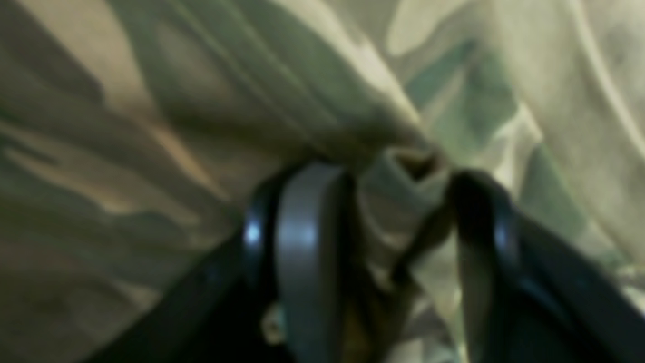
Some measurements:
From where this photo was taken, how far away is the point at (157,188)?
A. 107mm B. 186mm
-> A
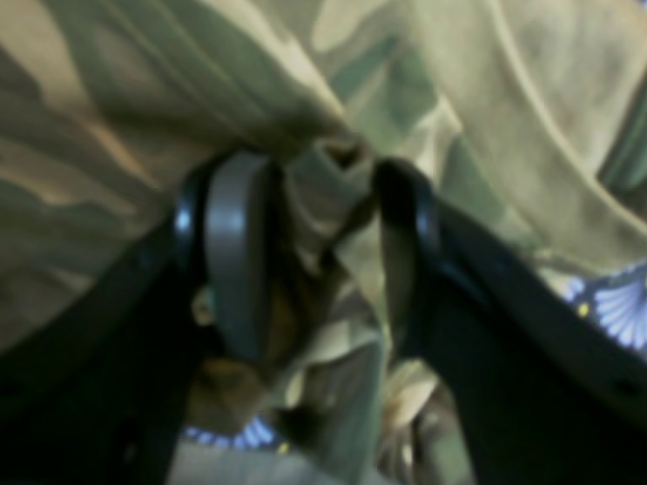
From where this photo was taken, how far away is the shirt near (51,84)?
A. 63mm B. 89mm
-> B
